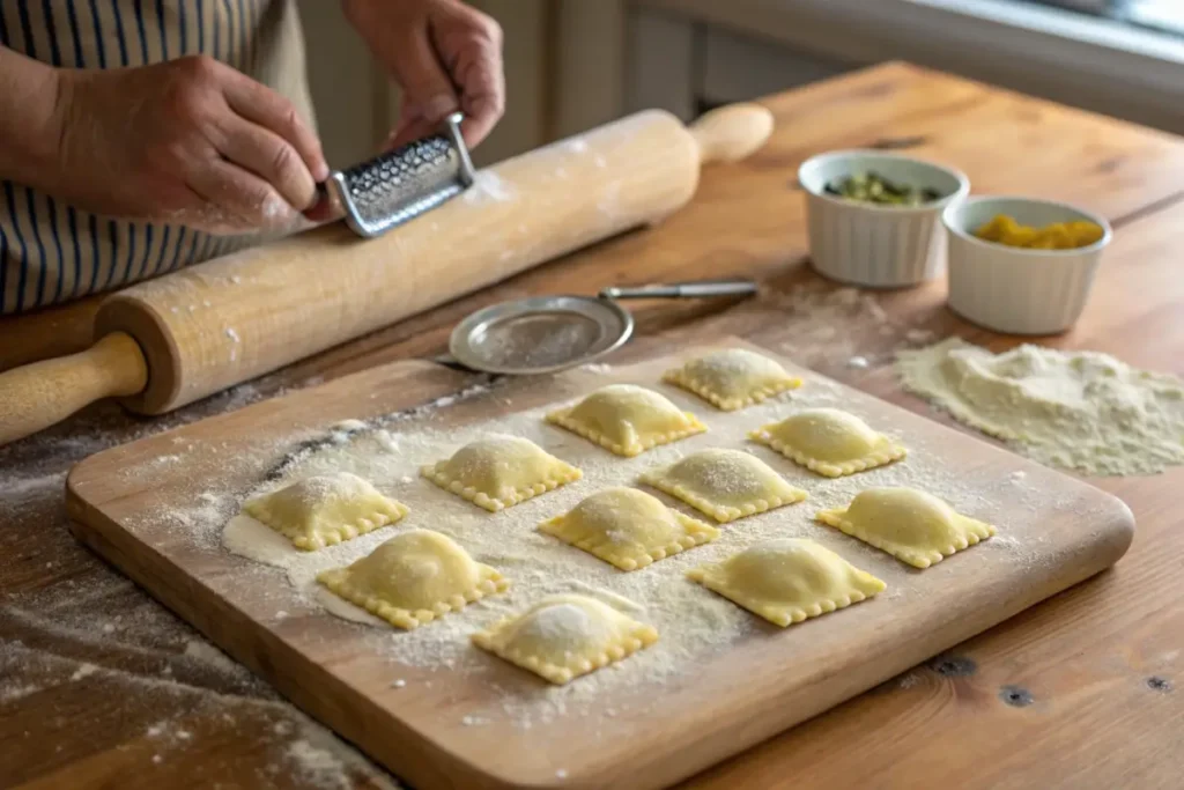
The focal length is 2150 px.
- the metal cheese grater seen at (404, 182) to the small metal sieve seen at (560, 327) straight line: 9.6 cm
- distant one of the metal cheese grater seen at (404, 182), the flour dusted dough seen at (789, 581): The metal cheese grater
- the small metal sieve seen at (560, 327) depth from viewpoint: 96.2 cm
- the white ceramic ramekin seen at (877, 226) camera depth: 101.4 cm
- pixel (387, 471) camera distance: 84.7 cm
